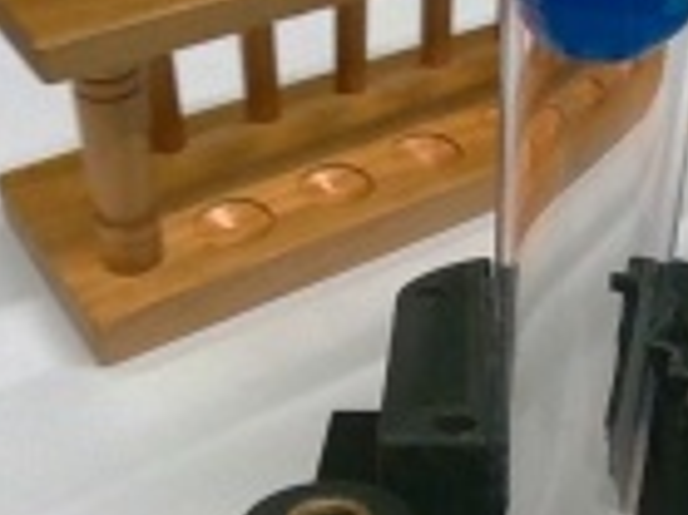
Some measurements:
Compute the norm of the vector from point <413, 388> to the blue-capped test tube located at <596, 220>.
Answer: 0.8 in
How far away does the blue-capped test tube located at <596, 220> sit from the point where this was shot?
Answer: 2.7 in
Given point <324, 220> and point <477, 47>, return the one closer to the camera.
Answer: point <324, 220>
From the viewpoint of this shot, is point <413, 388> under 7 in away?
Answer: yep
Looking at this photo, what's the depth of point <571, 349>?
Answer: 2.9 in
